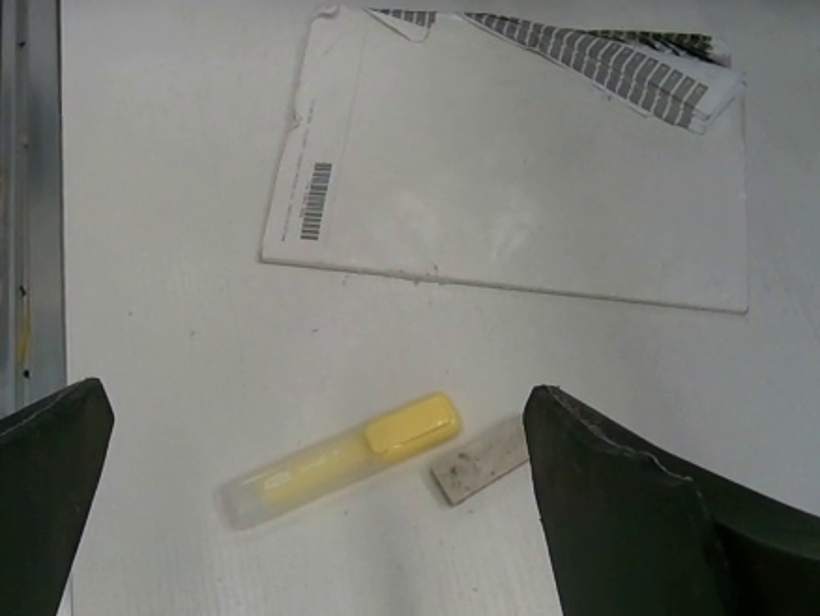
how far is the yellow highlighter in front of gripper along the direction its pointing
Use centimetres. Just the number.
8.2
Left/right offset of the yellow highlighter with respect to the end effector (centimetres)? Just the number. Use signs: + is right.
-0.9
